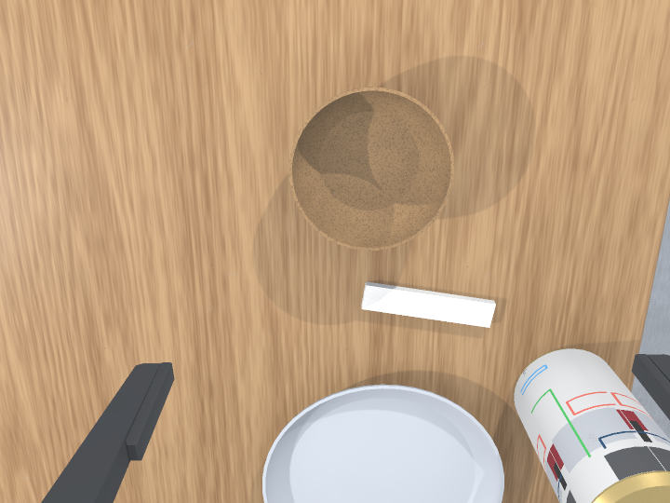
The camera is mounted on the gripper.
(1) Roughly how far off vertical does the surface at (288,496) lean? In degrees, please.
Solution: 67 deg
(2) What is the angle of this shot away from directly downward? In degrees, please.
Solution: 20 deg
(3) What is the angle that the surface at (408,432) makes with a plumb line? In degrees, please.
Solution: 90 deg
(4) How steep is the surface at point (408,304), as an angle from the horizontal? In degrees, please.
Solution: 0 deg
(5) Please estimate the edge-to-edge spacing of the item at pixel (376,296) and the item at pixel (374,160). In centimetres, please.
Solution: 3.8 centimeters
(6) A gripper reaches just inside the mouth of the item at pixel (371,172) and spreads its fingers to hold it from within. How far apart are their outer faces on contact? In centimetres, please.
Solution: 8.3 centimeters
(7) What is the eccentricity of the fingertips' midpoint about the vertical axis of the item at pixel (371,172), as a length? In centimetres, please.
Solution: 0.4 centimeters
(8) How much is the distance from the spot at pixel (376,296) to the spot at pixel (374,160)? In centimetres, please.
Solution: 8.4 centimeters
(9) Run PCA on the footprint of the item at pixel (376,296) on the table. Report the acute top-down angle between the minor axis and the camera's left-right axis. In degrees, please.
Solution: 84 deg
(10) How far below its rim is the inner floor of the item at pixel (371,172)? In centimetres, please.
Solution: 2.9 centimeters
